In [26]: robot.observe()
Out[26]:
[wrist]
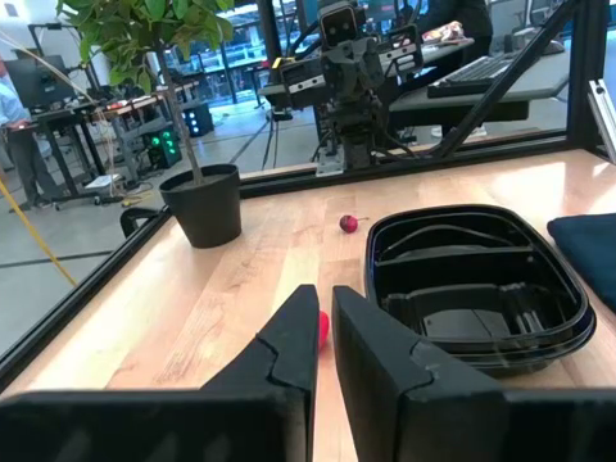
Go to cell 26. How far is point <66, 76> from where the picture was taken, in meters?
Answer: Approximately 4.24m
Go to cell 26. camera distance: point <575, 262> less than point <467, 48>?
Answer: Yes
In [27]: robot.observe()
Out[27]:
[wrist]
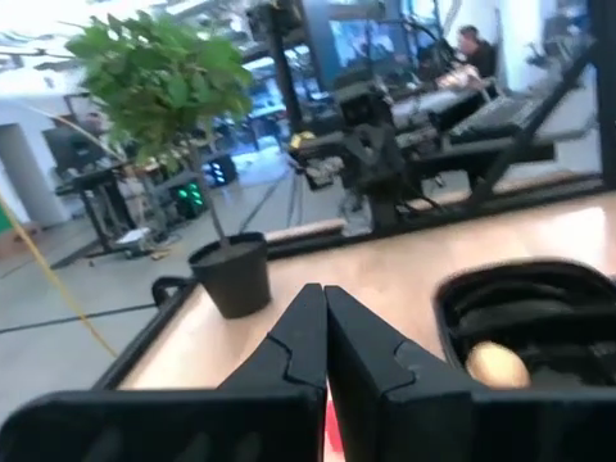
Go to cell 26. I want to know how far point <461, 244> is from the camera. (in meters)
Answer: Approximately 0.46m
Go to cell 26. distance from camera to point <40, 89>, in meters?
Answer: Approximately 4.17m
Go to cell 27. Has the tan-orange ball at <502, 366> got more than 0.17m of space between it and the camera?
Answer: Yes
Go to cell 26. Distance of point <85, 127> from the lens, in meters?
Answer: Approximately 4.57m
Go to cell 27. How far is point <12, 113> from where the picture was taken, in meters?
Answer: Approximately 5.47m
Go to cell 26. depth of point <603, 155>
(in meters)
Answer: Approximately 0.66m
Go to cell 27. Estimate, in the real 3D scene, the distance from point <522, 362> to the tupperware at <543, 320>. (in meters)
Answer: Approximately 0.05m
